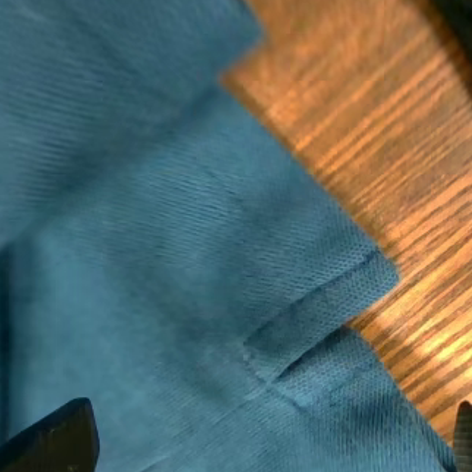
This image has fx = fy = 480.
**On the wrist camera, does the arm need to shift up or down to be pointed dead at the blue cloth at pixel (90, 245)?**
Up, as the camera sees it.

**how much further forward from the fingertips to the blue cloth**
0.040 metres ahead.

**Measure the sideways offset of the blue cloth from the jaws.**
Probably 0.051 metres left.

